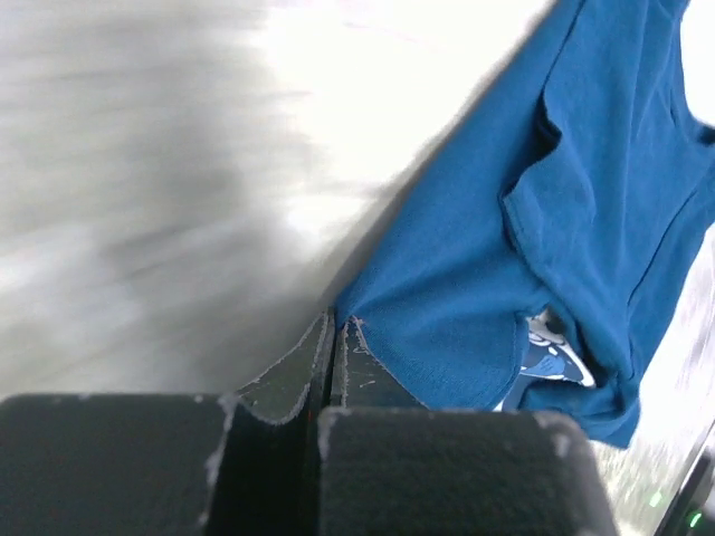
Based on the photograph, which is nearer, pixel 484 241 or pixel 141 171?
pixel 141 171

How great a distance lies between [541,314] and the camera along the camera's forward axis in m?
0.23

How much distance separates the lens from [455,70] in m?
0.17

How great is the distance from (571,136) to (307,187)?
0.491 feet

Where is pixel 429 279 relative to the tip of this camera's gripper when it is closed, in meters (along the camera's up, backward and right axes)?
(0.014, -0.023, 0.035)

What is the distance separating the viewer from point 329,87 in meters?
0.13

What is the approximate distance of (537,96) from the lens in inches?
7.69

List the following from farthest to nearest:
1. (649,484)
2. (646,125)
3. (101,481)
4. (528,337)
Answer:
(649,484), (646,125), (528,337), (101,481)

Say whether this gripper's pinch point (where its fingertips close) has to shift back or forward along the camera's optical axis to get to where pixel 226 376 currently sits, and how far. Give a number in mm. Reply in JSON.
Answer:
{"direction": "back", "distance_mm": 19}

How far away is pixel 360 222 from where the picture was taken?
15.0 cm

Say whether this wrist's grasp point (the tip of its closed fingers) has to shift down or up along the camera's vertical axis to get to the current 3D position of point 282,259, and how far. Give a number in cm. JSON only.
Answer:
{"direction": "up", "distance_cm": 2.1}

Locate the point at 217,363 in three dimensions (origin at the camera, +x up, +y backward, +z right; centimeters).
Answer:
(-2.7, -12.8, -4.1)

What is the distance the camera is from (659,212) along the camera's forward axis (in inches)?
11.81

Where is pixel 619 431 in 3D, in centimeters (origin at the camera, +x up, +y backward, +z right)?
(-11.1, -30.0, 18.3)

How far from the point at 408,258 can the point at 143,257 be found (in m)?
0.09

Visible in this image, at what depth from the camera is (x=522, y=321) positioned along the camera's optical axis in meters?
0.21

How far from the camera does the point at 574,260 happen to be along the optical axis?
22.6 cm

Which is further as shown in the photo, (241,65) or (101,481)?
(241,65)

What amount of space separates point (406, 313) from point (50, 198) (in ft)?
0.38

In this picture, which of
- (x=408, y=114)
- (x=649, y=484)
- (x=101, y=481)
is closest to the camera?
(x=101, y=481)

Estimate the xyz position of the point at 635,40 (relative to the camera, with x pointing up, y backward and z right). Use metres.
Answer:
(0.123, -0.232, 0.150)

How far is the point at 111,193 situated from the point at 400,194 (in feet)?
0.31

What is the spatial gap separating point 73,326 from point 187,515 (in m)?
0.09

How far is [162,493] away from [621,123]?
0.27 meters

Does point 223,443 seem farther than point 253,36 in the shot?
No

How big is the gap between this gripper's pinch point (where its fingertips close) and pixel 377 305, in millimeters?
18

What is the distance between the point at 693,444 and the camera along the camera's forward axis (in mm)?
504
